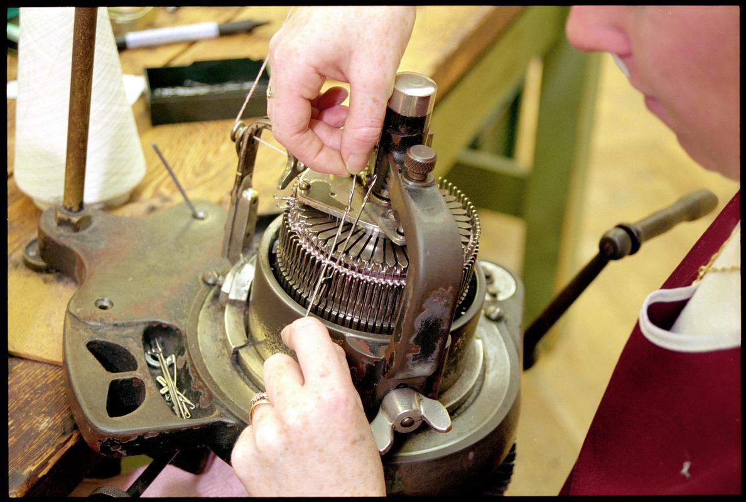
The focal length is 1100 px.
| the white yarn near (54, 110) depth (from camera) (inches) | 36.6 |
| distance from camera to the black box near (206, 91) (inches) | 43.3 |
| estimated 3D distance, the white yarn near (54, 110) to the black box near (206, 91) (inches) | 8.0 |
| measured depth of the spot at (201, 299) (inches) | 34.1 |
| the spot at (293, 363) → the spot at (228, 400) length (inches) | 2.7 |
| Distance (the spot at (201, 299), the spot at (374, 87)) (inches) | 9.3 |
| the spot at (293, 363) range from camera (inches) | 29.8 |
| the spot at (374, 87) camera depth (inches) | 29.1 |
